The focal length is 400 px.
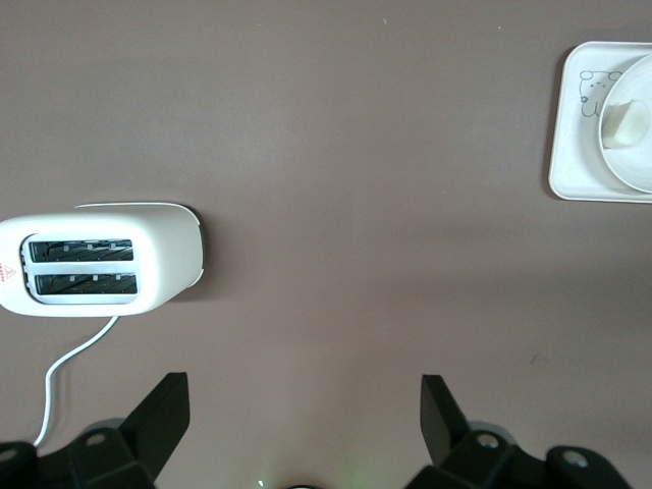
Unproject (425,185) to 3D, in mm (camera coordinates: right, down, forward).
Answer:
(146, -96, 600)

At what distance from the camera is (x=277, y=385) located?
2.178 feet

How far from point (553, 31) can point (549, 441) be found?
2.143 ft

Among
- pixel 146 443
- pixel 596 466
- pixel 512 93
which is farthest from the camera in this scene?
pixel 512 93

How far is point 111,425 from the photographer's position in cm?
68.5

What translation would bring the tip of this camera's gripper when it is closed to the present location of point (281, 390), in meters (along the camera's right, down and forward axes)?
(-0.070, 0.177, 0.501)

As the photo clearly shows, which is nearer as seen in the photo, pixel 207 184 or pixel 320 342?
pixel 207 184

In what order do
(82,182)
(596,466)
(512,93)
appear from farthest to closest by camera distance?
1. (82,182)
2. (512,93)
3. (596,466)

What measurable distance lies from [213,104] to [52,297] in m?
0.342

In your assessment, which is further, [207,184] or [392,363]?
[392,363]

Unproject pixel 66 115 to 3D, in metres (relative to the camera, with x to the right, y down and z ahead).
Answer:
(-0.399, -0.203, 0.595)

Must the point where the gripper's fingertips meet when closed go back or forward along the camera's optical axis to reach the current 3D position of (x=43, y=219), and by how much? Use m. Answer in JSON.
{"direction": "forward", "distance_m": 0.313}

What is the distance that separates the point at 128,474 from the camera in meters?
0.084

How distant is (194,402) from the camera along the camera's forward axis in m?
0.674

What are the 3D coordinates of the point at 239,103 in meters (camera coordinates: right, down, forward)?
(-0.133, -0.217, 0.586)

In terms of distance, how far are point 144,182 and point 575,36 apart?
671mm

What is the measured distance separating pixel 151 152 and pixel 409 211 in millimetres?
405

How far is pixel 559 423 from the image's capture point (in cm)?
66.3

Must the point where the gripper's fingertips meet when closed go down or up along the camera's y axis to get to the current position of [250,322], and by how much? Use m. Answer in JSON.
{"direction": "down", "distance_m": 0.058}

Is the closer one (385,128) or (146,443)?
(146,443)

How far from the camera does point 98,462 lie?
9.5 cm

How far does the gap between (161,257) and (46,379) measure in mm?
406

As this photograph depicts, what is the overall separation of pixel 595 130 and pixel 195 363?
72.2 centimetres

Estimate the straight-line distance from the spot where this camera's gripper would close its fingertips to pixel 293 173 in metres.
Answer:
0.474

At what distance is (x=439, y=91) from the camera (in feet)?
1.890

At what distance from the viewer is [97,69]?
0.582 meters

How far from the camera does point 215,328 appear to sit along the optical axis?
64.9 cm
